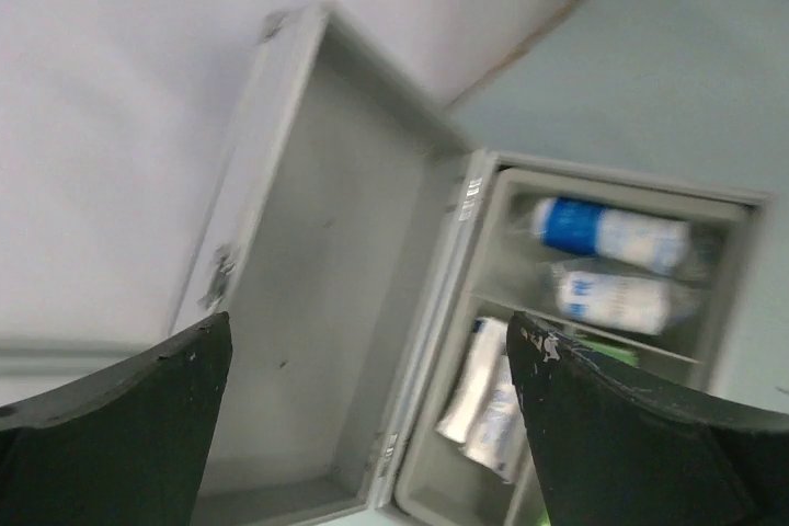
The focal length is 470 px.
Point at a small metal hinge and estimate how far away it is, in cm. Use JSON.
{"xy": [225, 258], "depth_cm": 19.6}
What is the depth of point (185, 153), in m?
0.369
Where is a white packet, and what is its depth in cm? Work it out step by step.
Location: (457, 421)
Edges: (451, 439), (496, 320)
Apparent size = sqrt((496 - 451)^2 + (439 - 320)^2) = 127 px
Physical size: about 8.4 cm
Depth = focal length * physical size / apparent size = 470 * 8.4 / 127 = 31.1 cm
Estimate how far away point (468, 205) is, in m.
0.319
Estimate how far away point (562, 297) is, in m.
0.286
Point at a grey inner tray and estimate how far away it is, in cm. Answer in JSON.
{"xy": [452, 493], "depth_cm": 31.6}
